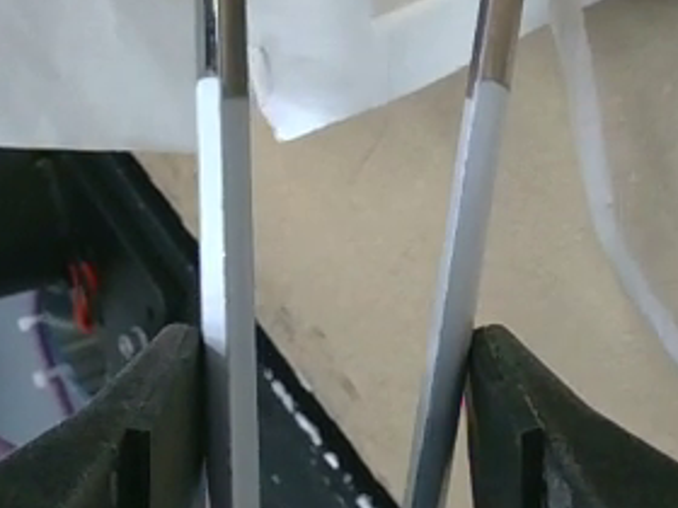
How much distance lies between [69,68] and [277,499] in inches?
8.29

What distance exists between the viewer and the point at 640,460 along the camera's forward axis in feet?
0.311

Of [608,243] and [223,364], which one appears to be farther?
[608,243]

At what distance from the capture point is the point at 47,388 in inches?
20.68

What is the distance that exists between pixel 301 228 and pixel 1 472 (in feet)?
0.723

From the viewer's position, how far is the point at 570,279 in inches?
8.74

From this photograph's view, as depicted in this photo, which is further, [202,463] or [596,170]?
[596,170]

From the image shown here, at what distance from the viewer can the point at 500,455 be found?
109 mm

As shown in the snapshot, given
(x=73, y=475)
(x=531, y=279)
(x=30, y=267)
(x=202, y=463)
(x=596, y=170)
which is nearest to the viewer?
(x=73, y=475)

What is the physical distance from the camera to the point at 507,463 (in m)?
0.104

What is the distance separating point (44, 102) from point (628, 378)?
0.416 feet

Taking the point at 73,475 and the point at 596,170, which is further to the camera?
the point at 596,170

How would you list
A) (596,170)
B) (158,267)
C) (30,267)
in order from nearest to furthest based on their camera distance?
1. (596,170)
2. (158,267)
3. (30,267)

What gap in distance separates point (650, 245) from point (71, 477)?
0.141 meters

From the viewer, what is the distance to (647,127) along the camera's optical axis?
0.195m

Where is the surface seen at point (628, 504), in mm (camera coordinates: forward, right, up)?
(83, 23, -20)

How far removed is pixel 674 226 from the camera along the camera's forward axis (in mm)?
196

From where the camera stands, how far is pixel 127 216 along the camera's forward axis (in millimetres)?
410

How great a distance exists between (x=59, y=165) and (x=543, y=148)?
26.8 cm

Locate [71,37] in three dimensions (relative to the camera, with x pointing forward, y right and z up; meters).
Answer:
(0.184, -0.047, 0.038)

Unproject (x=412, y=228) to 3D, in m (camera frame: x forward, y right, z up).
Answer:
(0.266, 0.019, 0.006)

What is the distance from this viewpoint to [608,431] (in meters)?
0.103
